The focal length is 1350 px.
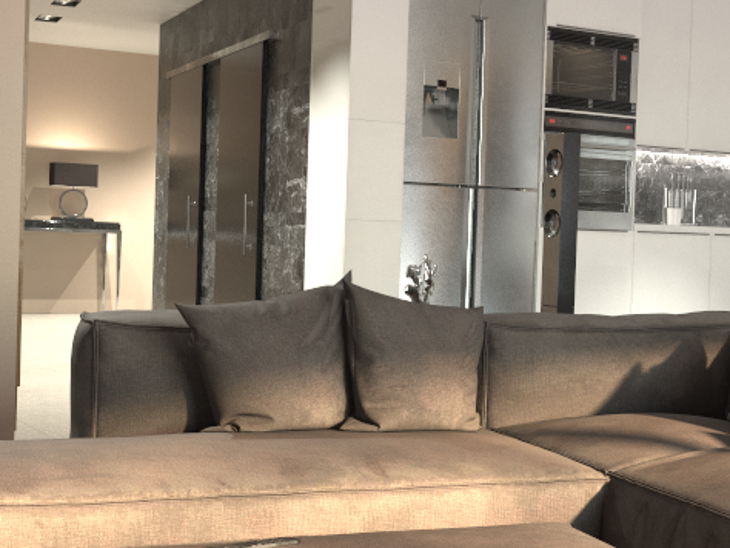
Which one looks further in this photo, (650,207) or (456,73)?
(650,207)

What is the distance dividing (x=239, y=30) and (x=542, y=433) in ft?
19.0

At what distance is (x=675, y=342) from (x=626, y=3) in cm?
414

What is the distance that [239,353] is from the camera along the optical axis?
11.0 ft

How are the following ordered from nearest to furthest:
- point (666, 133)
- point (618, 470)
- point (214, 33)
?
point (618, 470)
point (666, 133)
point (214, 33)

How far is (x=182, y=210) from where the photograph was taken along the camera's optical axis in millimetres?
10129

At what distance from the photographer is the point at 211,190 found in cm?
948

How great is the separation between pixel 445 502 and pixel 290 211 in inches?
192

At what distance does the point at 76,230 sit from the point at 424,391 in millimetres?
9603

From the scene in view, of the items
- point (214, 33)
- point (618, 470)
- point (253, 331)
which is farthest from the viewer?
point (214, 33)

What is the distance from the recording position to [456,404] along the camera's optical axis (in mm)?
3490

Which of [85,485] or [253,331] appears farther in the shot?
[253,331]

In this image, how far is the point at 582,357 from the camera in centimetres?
385

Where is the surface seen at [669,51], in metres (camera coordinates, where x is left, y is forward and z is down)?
(-1.87, 8.19, -1.37)

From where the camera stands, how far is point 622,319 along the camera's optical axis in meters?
4.03

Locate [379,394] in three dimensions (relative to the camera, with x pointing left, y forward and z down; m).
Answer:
(-0.04, 3.39, 0.30)

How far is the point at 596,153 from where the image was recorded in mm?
7629

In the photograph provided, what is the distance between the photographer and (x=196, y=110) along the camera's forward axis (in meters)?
9.77

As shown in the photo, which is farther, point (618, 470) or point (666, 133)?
point (666, 133)

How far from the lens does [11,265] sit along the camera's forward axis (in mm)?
5651

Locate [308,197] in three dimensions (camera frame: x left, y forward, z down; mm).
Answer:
(299, 7423, -415)

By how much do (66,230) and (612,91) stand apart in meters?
6.41

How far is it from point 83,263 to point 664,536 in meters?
10.8
